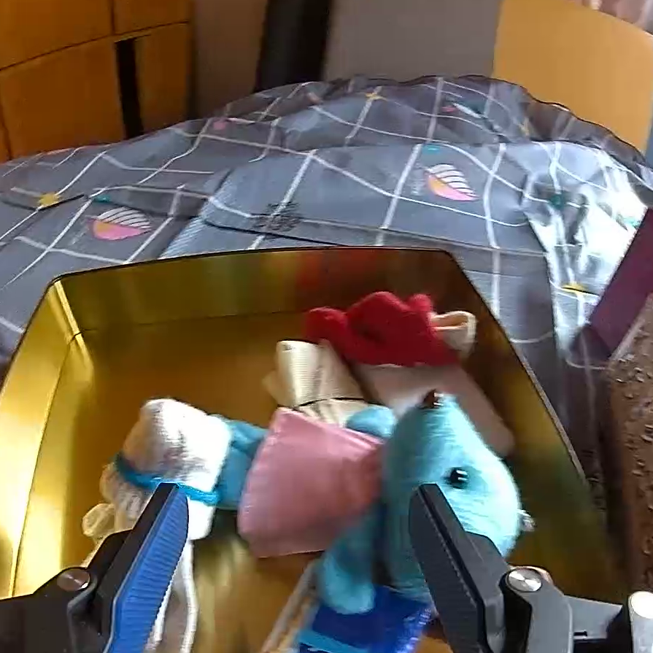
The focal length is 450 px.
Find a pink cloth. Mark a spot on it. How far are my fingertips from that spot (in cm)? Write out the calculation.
Where the fingertips would meet: pixel (295, 487), depth ≈ 13.1 cm
Pink cloth: pixel (313, 478), depth ≈ 17.3 cm
Ahead = object depth - fingertip depth = 17.3 - 13.1 = 4.2 cm
Right of the fingertips ≈ 0.7 cm
Down from the fingertips ≈ 0.8 cm
Straight-line distance = √(ahead² + right² + down²) = √(4.2² + 0.7² + 0.8²) = 4.3 cm
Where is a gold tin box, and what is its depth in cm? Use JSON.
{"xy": [191, 330], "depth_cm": 30.4}
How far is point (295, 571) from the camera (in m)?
0.196
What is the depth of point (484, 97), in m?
0.691
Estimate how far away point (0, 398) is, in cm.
19.8
